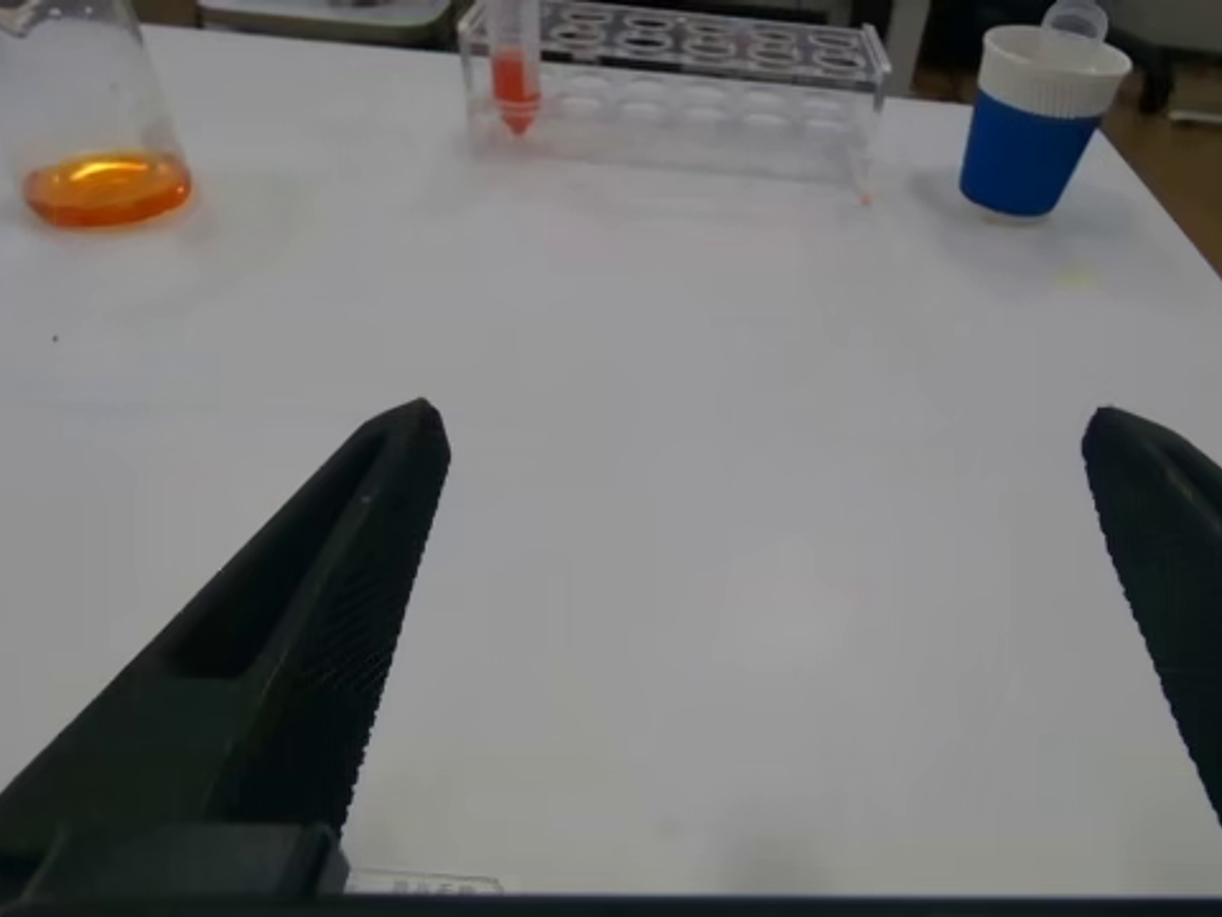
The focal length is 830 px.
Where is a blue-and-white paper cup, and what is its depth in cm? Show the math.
Location: (1052, 75)
Opposite edges: (975, 109), (1089, 138)
Size in the image = √((1089 - 975)² + (138 - 109)²) = 118 px
Real size ≈ 6.3 cm
Depth = focal length × real size / size in the image = 830 × 6.3 / 118 = 44.3 cm
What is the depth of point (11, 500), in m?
0.285
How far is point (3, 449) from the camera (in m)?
0.302
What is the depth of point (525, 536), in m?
0.294
